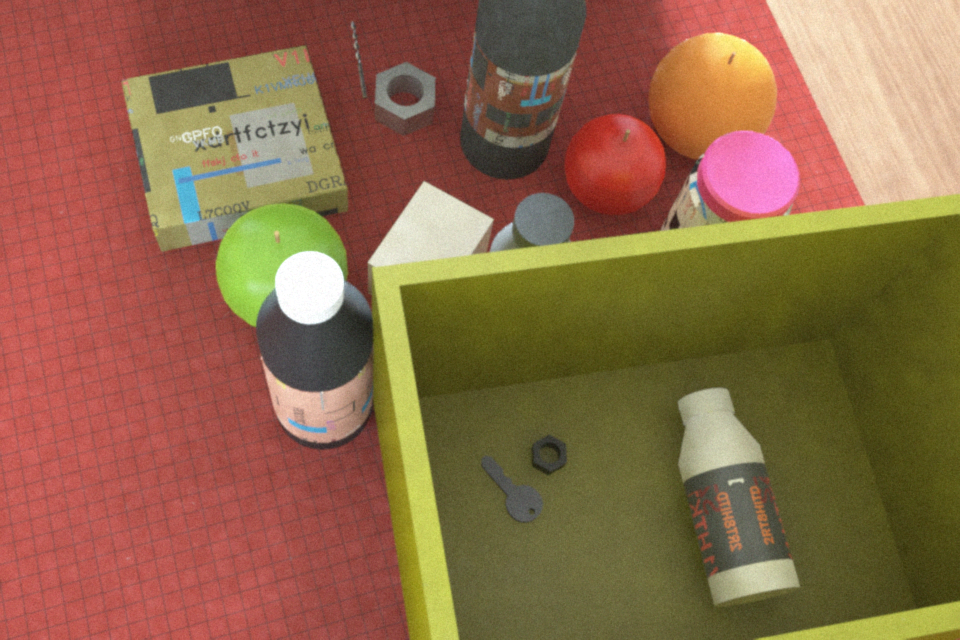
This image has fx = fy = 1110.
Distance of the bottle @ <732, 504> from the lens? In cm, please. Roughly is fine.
60 cm

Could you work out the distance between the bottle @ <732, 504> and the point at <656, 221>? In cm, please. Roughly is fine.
21 cm

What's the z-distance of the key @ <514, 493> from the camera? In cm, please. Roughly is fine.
64 cm

